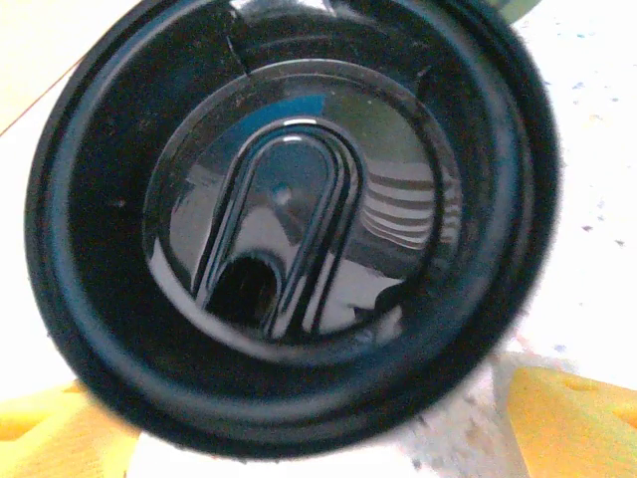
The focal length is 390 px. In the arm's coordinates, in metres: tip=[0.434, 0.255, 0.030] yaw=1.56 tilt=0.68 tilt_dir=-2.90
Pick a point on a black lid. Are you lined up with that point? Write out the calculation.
Black lid: pixel (291, 201)
Spot straight below the gripper: (325, 387)
Offset right in the image ≈ -0.003 m
Offset up in the image ≈ 0.041 m
Image right, in the arm's axes = (cos(yaw), sin(yaw)) = (cos(1.56), sin(1.56)) = (0.011, 1.000)
Image up, in the arm's axes = (-sin(yaw), cos(yaw)) = (-1.000, 0.011)
Move = offset right × image right + offset up × image up = -0.003 × (0.011, 1.000) + 0.041 × (-1.000, 0.011) = (-0.041, -0.003) m
Goal = tip + move = (0.434, 0.255) + (-0.041, -0.003) = (0.393, 0.252) m
Distance to move = √((-0.041)² + (-0.003)²) = 0.041 m
Lined up (within 0.02 m)? 0.041 ≥ 0.02, so no
